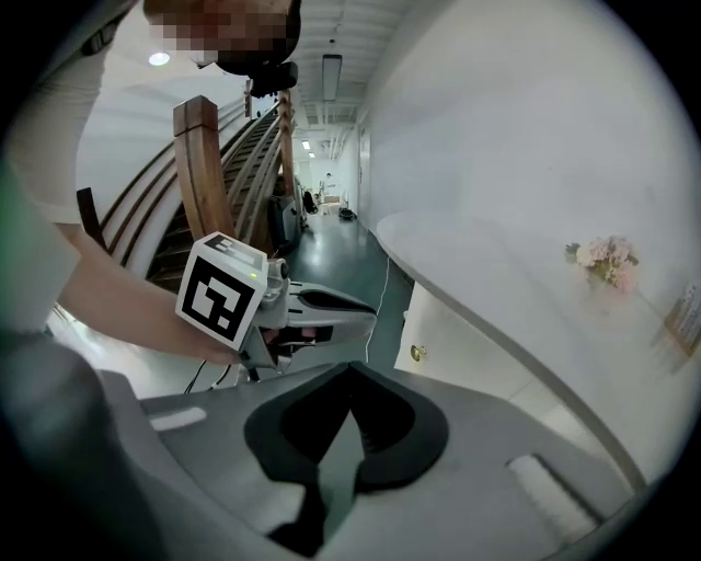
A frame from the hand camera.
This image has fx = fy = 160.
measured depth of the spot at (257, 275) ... 4.6 inches
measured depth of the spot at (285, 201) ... 71.6 inches
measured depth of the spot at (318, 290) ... 7.9 inches
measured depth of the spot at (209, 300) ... 4.0 inches
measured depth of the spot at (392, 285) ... 58.9 inches
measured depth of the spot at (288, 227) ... 78.2 inches
